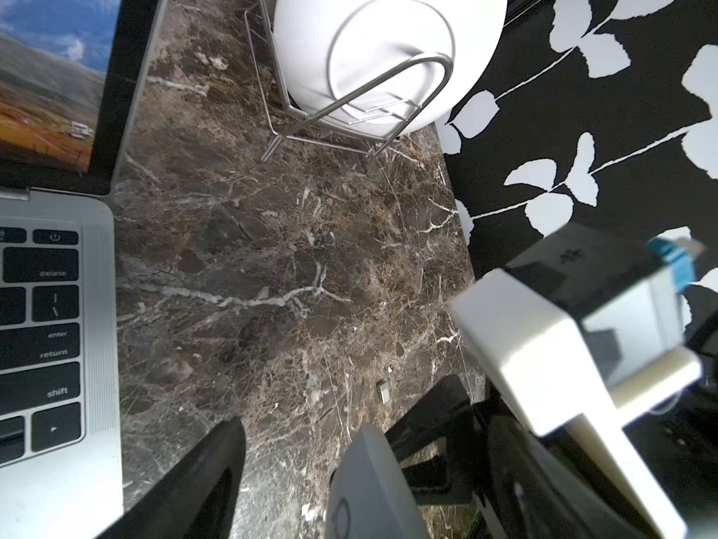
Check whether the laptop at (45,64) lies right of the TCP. no
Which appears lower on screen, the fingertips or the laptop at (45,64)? the fingertips
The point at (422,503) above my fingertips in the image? no
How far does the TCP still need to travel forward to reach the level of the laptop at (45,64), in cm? approx. 7.7 centimeters
